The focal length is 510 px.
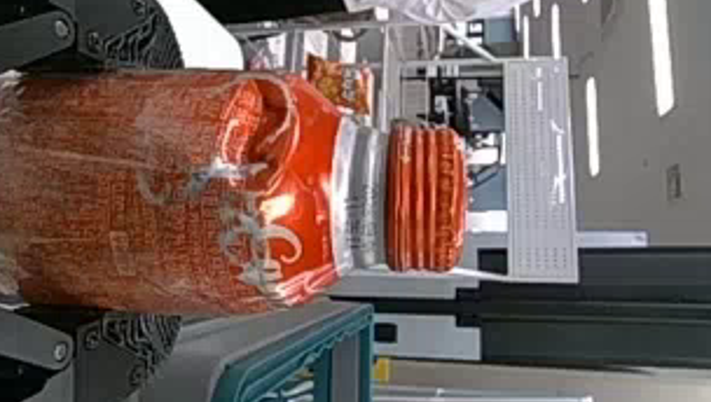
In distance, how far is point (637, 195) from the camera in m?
4.61

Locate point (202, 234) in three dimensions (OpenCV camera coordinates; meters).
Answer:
(-0.036, 0.008, 0.119)

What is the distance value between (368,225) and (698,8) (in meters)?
4.62

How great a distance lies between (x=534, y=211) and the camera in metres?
1.48

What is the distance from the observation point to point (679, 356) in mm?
1396

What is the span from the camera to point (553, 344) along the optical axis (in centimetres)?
145.2

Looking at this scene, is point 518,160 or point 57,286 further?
point 518,160

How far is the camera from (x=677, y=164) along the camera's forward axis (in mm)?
3868

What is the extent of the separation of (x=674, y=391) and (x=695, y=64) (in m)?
2.78

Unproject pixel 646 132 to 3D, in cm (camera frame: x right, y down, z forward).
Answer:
(263.9, -62.5, 447.4)

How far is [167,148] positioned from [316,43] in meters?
4.09

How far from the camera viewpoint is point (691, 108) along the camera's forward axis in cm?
369.7

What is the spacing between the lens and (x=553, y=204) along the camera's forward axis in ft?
4.83

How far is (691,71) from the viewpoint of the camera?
373.2 centimetres

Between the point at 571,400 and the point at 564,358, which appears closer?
the point at 564,358

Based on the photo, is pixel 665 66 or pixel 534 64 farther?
pixel 665 66

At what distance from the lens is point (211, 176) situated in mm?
117

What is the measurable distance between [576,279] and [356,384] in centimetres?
112.0

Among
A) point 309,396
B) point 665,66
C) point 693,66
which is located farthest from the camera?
point 665,66

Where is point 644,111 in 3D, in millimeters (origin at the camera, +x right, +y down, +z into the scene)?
(2687, -838, 4589)

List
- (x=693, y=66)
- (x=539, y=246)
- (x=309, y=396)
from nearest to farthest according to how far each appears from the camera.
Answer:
(x=309, y=396)
(x=539, y=246)
(x=693, y=66)

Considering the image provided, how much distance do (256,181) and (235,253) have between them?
0.70 inches

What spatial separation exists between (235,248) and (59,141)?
0.173 feet
